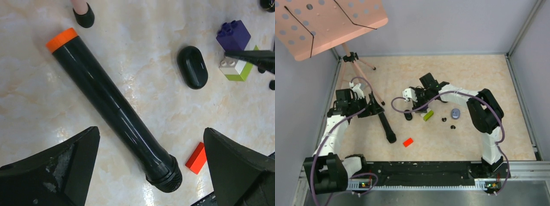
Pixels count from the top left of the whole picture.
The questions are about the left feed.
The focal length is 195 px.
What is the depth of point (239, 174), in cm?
8.7
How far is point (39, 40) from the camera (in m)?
0.197
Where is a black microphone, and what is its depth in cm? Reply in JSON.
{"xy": [113, 110], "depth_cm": 21.4}
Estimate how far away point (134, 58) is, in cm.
25.4
